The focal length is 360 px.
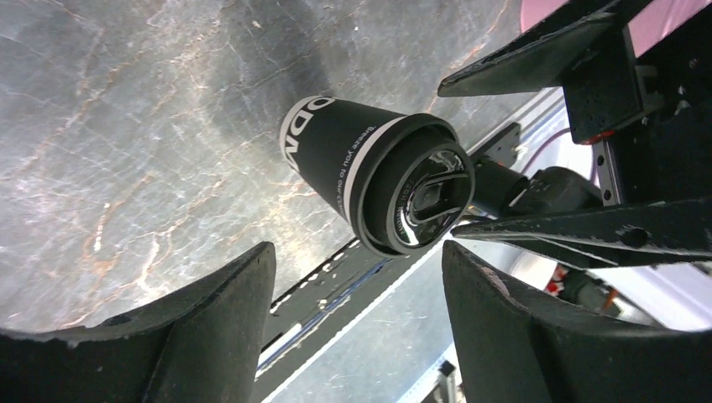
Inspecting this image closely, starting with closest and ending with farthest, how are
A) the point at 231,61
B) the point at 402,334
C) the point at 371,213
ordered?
the point at 371,213, the point at 231,61, the point at 402,334

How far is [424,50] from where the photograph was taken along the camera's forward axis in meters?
0.328

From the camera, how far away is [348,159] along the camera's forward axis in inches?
7.91

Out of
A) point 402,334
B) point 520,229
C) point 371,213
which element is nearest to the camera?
point 520,229

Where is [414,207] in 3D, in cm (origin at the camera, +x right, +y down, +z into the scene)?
(2.9, 0.3, 20.4)

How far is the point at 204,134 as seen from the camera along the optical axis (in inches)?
9.22

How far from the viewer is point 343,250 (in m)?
0.384

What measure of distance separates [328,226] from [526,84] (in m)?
0.210

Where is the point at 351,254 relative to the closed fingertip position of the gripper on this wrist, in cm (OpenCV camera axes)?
(-0.9, 3.8, 24.4)

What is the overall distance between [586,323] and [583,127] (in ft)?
0.570

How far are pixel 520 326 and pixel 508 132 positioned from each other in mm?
455

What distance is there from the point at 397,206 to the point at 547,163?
0.552 meters

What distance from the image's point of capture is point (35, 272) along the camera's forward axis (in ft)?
0.679

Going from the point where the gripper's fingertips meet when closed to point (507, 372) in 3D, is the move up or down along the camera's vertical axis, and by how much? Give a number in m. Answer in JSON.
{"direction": "down", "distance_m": 0.020}

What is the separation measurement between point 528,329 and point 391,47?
0.908 ft

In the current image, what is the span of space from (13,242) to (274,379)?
0.286 m

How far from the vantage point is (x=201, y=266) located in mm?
277

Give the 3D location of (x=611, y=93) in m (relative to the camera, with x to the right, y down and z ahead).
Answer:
(0.127, -0.056, 0.183)

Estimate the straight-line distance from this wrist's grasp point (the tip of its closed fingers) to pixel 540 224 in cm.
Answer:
8.6

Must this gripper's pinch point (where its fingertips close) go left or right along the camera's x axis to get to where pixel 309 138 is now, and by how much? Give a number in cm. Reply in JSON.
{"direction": "left", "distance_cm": 3.2}

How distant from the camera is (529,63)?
0.191m

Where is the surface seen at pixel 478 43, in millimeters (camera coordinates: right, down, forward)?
(120, -164, 372)

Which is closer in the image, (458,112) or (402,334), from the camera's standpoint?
(458,112)

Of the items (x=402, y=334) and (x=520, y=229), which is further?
(x=402, y=334)

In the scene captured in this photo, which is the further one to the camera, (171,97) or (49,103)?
(171,97)

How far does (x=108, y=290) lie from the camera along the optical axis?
0.784 feet

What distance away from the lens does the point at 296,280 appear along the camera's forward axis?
0.355 meters
